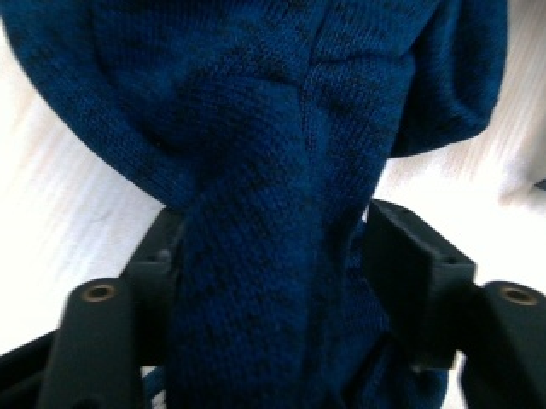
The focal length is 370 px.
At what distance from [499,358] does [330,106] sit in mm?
66

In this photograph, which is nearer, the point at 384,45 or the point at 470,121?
the point at 384,45

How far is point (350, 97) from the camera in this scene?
0.10 m

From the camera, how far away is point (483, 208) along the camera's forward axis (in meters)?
0.18

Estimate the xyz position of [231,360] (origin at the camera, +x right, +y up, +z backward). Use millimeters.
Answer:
(-7, -28, -65)

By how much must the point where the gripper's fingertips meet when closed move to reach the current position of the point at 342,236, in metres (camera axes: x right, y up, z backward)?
(0.016, -0.001, 0.009)

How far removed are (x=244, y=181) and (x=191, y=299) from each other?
26 mm

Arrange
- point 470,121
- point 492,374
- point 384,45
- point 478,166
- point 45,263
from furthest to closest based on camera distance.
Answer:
point 478,166
point 45,263
point 470,121
point 384,45
point 492,374

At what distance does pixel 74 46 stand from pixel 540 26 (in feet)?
0.72

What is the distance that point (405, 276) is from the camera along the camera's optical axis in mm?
84

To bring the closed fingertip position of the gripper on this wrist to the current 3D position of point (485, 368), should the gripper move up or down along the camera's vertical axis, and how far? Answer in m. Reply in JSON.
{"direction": "down", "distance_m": 0.019}

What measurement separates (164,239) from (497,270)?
0.16 metres

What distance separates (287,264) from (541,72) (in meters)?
0.20

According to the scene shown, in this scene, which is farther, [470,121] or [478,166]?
[478,166]

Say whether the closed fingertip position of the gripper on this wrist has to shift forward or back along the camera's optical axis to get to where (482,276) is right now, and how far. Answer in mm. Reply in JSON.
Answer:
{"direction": "forward", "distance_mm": 62}

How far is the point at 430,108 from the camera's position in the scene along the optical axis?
0.13 meters

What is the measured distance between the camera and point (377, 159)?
10.2 centimetres

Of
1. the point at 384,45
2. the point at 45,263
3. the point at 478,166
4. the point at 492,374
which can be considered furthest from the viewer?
the point at 478,166

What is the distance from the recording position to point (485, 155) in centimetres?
18.5

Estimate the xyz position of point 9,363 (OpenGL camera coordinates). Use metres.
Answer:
(-0.044, -0.027, -0.059)

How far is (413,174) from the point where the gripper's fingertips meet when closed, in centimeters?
9.5

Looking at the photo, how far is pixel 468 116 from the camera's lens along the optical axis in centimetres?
12.3

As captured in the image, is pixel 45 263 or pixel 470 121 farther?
pixel 45 263

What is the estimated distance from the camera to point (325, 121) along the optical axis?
0.10 m

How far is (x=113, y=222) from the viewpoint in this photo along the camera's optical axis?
0.16 meters

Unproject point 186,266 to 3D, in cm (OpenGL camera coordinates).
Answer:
(-1.7, -1.3, -7.4)

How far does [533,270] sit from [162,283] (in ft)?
0.59
